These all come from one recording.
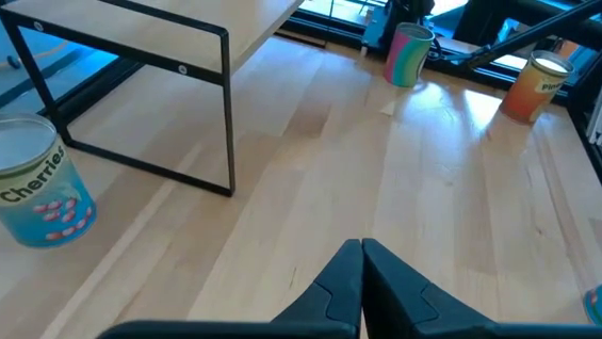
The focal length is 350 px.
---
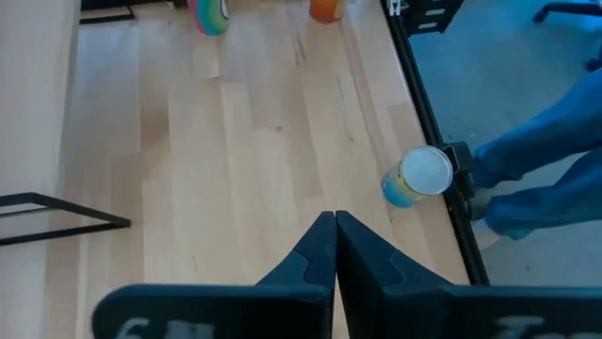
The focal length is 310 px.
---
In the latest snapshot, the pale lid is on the right.
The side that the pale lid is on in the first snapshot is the left.
